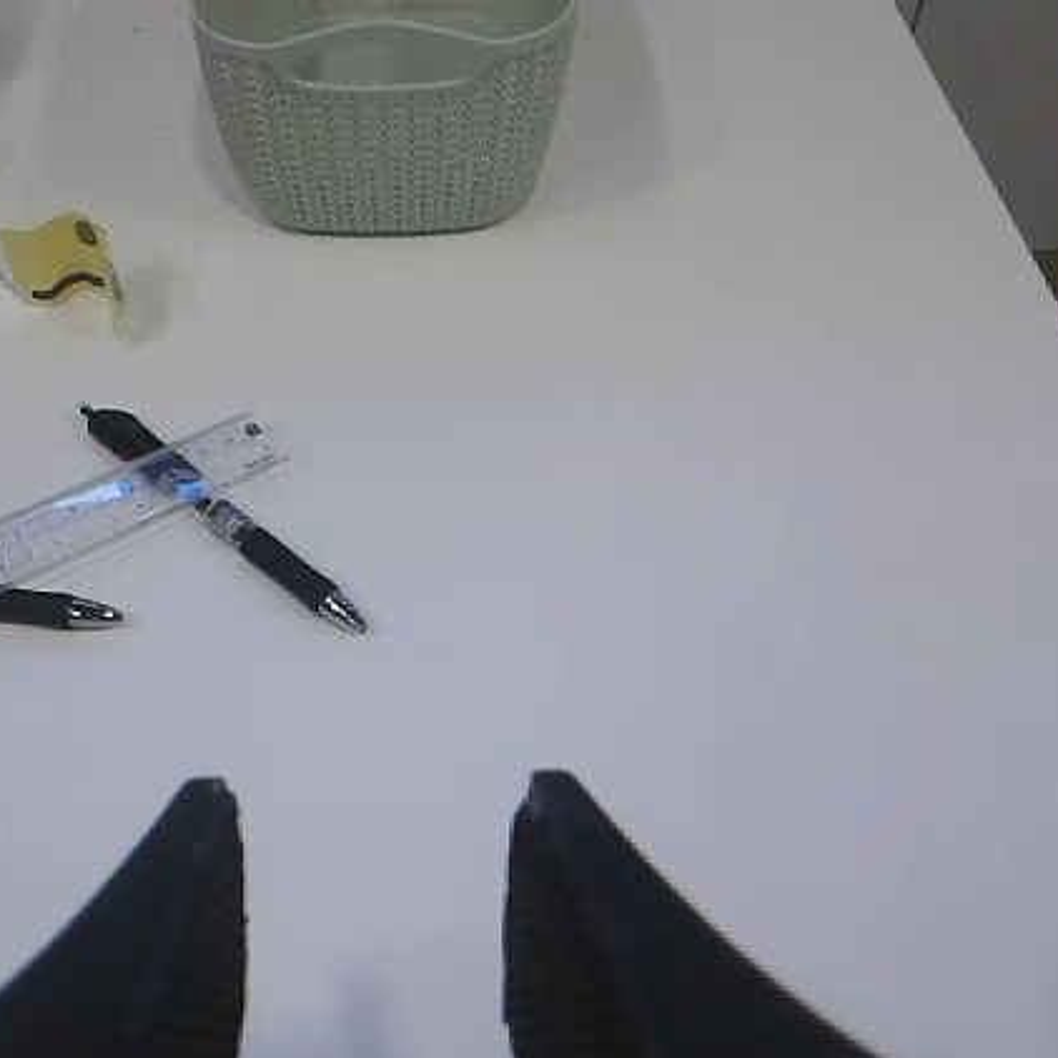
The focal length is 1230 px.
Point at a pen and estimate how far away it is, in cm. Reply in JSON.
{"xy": [119, 432], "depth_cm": 44.5}
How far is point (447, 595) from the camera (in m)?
0.404
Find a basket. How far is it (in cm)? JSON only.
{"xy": [369, 114], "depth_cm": 46.4}
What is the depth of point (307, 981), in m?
0.328
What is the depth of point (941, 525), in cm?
41.6
